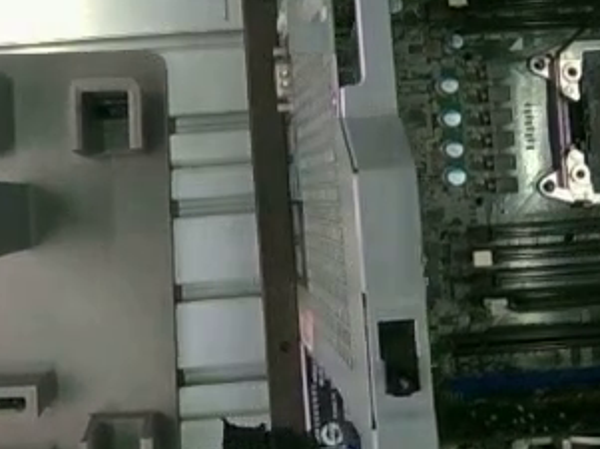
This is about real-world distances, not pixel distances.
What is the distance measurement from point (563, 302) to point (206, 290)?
0.164m

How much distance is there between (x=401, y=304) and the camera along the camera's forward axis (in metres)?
0.214

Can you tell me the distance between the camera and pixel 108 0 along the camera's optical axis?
0.364m

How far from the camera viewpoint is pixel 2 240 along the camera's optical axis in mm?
303

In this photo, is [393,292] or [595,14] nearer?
[393,292]

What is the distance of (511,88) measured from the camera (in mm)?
370

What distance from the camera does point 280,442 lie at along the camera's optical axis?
0.536ft

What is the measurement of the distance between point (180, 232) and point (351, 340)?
0.156m

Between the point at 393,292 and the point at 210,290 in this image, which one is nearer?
the point at 393,292

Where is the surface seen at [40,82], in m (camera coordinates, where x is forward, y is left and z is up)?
(0.357, 0.122, 0.066)

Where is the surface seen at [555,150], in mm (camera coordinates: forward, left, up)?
(372, -116, 34)

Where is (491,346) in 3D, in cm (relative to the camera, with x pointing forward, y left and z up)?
(37.3, -8.5, -5.4)

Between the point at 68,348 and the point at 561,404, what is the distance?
21.4 centimetres

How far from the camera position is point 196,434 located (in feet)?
1.241

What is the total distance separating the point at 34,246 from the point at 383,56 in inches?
8.14

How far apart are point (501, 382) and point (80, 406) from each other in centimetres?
19.2

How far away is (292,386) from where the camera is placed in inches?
14.42

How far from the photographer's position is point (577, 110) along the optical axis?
372mm

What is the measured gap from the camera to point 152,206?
0.366 meters

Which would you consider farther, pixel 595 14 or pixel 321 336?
pixel 595 14

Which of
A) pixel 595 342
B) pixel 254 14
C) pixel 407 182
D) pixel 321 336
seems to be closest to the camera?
pixel 407 182

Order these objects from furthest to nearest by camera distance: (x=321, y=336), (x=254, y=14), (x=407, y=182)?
(x=254, y=14)
(x=321, y=336)
(x=407, y=182)

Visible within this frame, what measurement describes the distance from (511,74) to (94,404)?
24.5 centimetres
